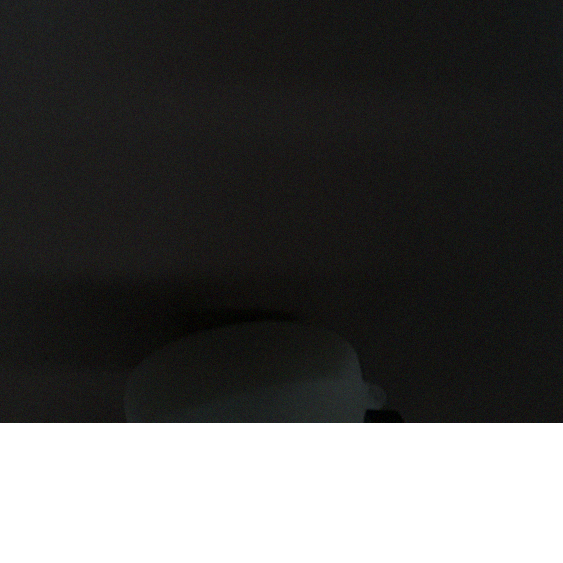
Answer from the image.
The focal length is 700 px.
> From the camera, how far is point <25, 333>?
about 19.9 cm
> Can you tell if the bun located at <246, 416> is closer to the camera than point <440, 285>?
yes
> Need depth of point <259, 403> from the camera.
about 17.1 cm
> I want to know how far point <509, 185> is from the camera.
about 19.8 cm
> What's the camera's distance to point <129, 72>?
about 18.0 cm
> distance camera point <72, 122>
about 18.2 cm
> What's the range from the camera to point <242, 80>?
about 18.3 cm
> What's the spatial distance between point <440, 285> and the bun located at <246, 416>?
about 7.0 cm
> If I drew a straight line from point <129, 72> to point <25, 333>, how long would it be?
about 8.3 cm
